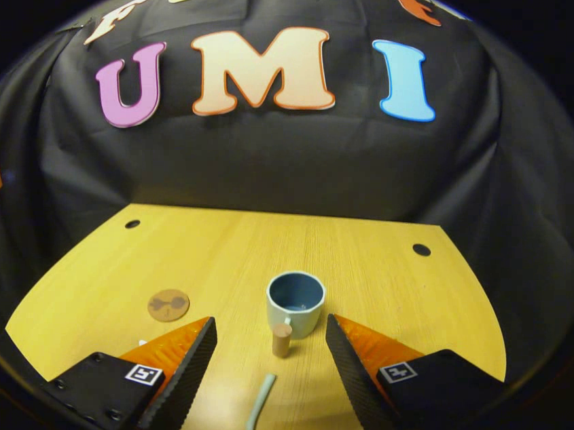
Query: Between the coaster at pixel x=168, y=305 and the desktop at pixel x=381, y=275, what's closest to the camera?
A: the desktop
B: the coaster
Result: B
Query: How far back from the spot at pixel x=320, y=283 is the cup at pixel x=295, y=303 along the optical axis?
A: 183 mm
B: 52 mm
C: 98 mm
D: 344 mm
Result: B
Query: how far is the cup at pixel x=295, y=303 from the coaster at pixel x=168, y=305 in real life
A: 134 mm
B: 229 mm
Result: B
Query: Now determine: the spot at pixel x=270, y=288 or the spot at pixel x=394, y=229, which is farther from the camera?
A: the spot at pixel x=270, y=288
B: the spot at pixel x=394, y=229
Result: B
Query: How far from the camera would you say the spot at pixel x=193, y=148 is?
A: 554 mm
B: 275 mm
C: 193 mm
D: 390 mm
Result: A
Query: What is the distance between the spot at pixel x=270, y=288 and the desktop at pixel x=381, y=275, measured point to point?
A: 142 mm
B: 282 mm
Result: B
Query: delta depth the spot at pixel x=210, y=248 vs the spot at pixel x=180, y=306?
A: 175 mm
B: 281 mm
Result: A
